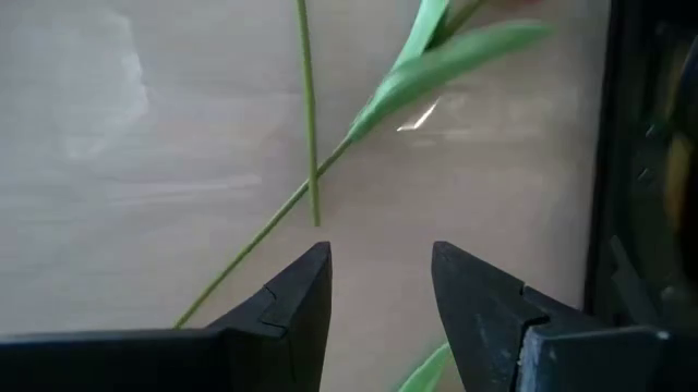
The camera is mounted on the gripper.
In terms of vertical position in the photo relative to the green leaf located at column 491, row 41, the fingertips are further down.
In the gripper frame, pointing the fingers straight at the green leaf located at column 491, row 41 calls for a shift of 5.5 centimetres to the right and 6.6 centimetres up.
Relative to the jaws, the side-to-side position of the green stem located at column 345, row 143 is 1.6 centimetres to the left.
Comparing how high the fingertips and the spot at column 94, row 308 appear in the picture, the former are higher.
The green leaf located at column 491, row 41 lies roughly 12.6 centimetres from the fingertips.
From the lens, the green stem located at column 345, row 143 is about 18.8 centimetres away.
